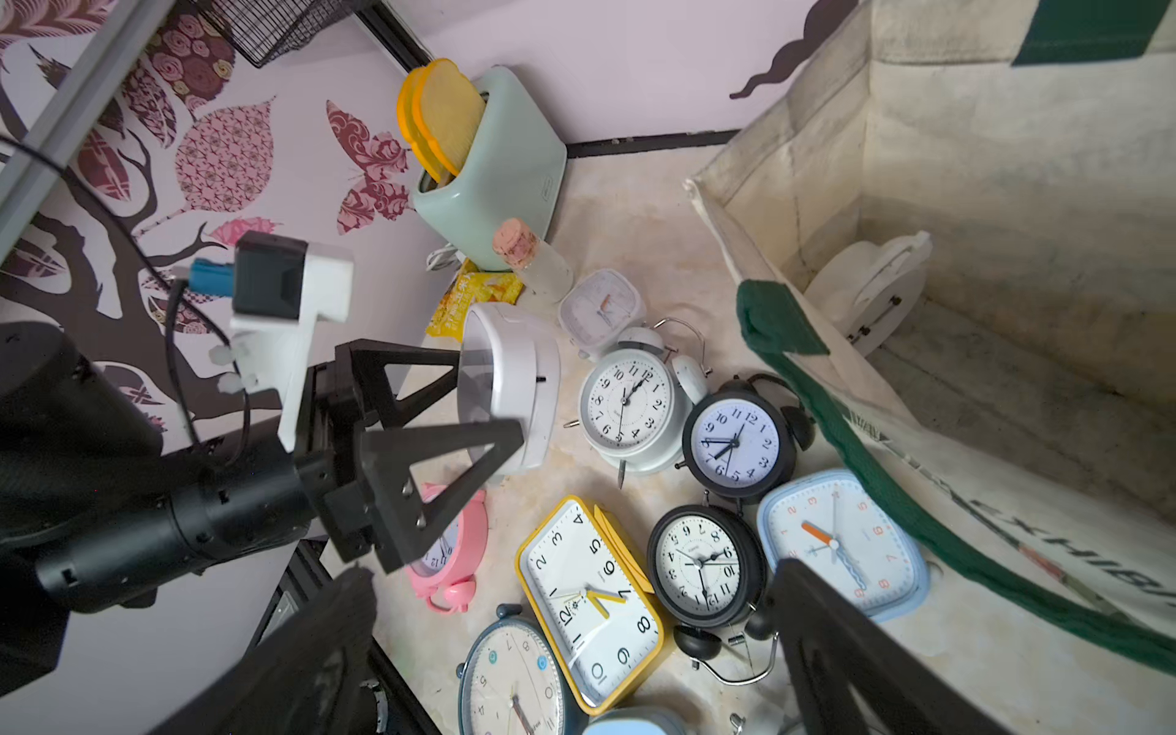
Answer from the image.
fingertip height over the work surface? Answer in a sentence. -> I'd estimate 31.0 cm.
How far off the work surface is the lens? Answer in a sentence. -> The camera is at 40.3 cm.
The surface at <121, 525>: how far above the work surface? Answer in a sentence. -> It's 33.7 cm up.
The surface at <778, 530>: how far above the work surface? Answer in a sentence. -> It's 2.8 cm up.
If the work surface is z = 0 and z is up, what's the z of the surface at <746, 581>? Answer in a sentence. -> Its height is 5.0 cm.
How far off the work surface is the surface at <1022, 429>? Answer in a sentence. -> Its height is 0.0 cm.
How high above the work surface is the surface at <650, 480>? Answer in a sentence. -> Its height is 0.0 cm.
